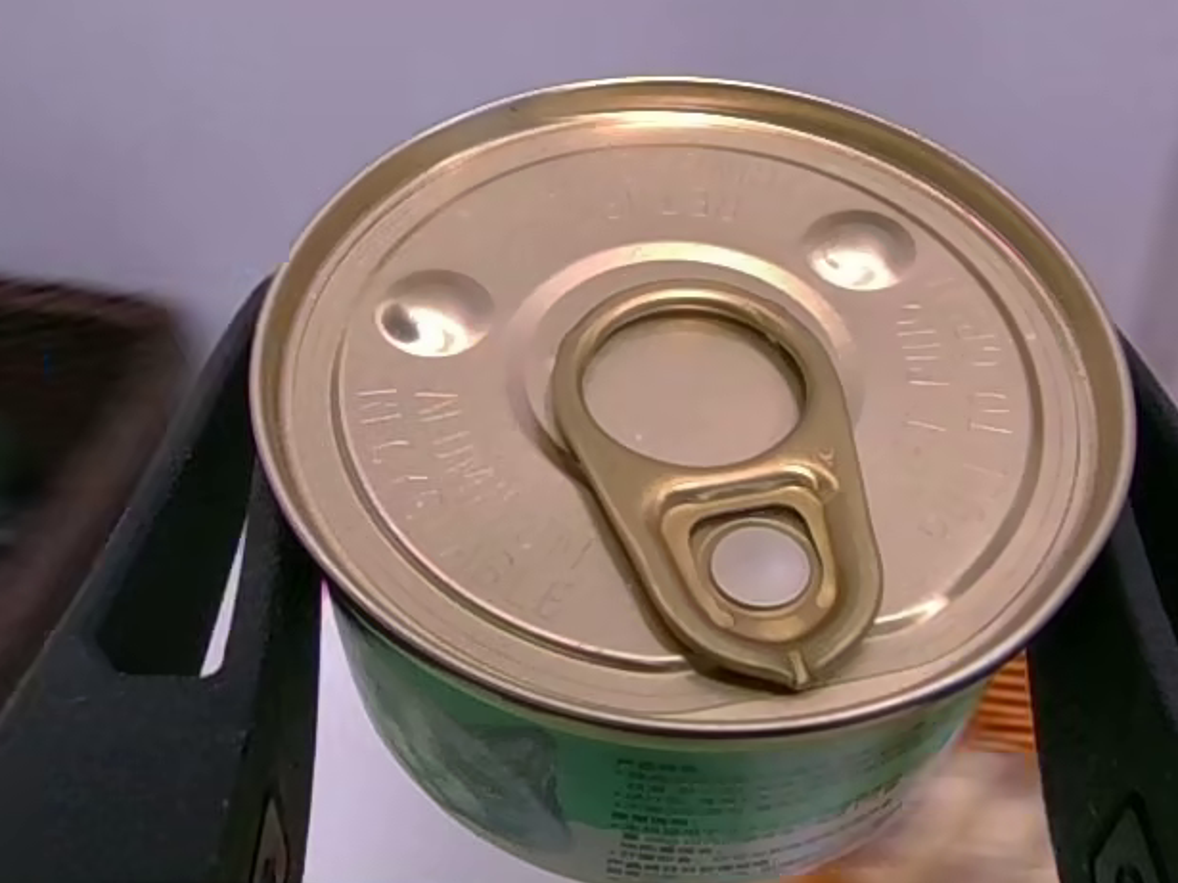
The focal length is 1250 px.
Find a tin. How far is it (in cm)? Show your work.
Position in the image: (692, 380)
Opposite edges: (339, 196), (976, 698)
Size in pixels = √((976 - 339)² + (698 - 196)²) = 811 px
Real size ≈ 6.9 cm
Depth = focal length × real size / size in pixels = 1250 × 6.9 / 811 = 10.6 cm
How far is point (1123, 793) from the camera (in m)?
0.090
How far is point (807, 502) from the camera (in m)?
0.094
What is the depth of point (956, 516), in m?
0.095
